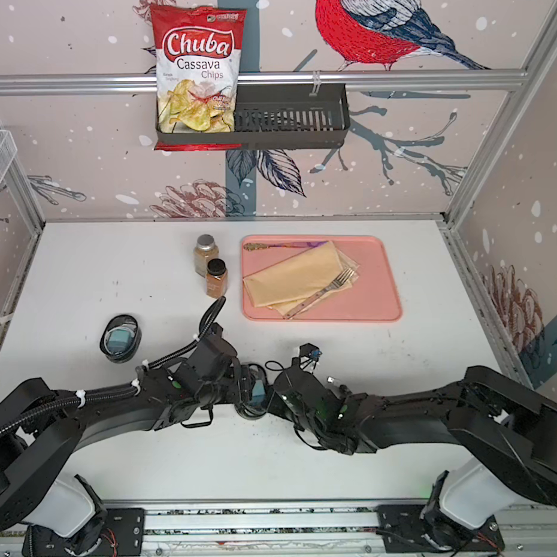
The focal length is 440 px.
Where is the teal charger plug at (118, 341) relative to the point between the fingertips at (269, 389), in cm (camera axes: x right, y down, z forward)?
-32.7, -9.0, 4.9
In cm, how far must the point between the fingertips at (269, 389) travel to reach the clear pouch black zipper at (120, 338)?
34.2
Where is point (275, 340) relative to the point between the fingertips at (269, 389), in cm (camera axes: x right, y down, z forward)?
2.1, -8.7, 7.3
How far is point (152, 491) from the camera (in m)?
0.804
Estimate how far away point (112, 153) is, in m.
1.111
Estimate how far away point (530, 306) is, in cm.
96.3
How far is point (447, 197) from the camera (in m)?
1.217
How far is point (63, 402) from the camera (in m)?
0.490
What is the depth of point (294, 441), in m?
0.847
